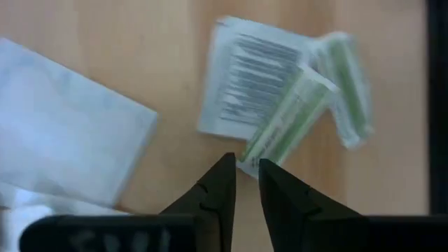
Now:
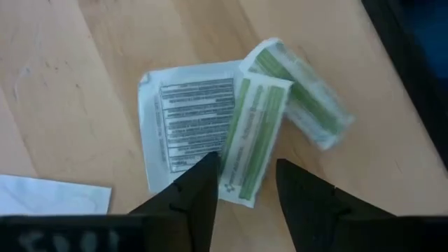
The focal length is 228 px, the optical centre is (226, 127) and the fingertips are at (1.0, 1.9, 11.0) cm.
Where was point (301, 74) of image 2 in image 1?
[357, 75]
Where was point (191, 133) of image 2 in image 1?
[251, 86]
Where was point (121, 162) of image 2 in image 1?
[176, 91]
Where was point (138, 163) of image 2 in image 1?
[191, 97]
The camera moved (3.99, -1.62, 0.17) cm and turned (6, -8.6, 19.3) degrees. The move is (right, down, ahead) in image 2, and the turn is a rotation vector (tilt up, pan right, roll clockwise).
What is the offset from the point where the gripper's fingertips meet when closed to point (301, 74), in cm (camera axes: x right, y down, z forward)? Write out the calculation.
Same point in image 1: (357, 75)
Lens distortion: small
With the camera's turn undone = (357, 75) rotated by (-6, 8.6, -19.3) degrees = (378, 47)
Shift in x = 378 - 301 = 77 px
Pixels from centre = 378 - 226 = 152 px
Depth = (focal length × move right - pixels from centre × move ahead) / shift = (228 × 3.99 - 152 × 0.17) / 77 = (909.72 - 25.84) / 77 = 883.88 / 77 = 11.5 cm
Right of the camera = (x - centre x) × depth / focal length = (301 - 226) × 11.5 / 228 = 3.8 cm
Down from the camera = (y - centre y) × depth / focal length = (74 - 127) × 11.5 / 228 = -2.7 cm
Offset = (right, down, depth) - fingertips = (3.8, -2.7, 11.5) - (1.0, 1.9, 11.0) = (2.8, -4.6, 0.5) cm
Between the fingers? no
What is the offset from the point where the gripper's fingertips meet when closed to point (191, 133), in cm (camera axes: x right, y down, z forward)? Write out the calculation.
Same point in image 1: (251, 86)
Lens distortion: small
With the camera's turn undone = (251, 86) rotated by (-6, 8.6, -19.3) degrees = (274, 97)
Shift in x = 274 - 191 = 83 px
Pixels from centre = 274 - 226 = 48 px
Depth = (focal length × move right - pixels from centre × move ahead) / shift = (228 × 3.99 - 48 × 0.17) / 83 = (909.72 - 8.16) / 83 = 901.56 / 83 = 10.9 cm
Right of the camera = (x - centre x) × depth / focal length = (191 - 226) × 10.9 / 228 = -1.7 cm
Down from the camera = (y - centre y) × depth / focal length = (133 - 127) × 10.9 / 228 = 0.3 cm
Offset = (right, down, depth) - fingertips = (-1.7, 0.3, 10.9) - (1.0, 1.9, 11.0) = (-2.7, -1.6, -0.1) cm
Between the fingers? maybe
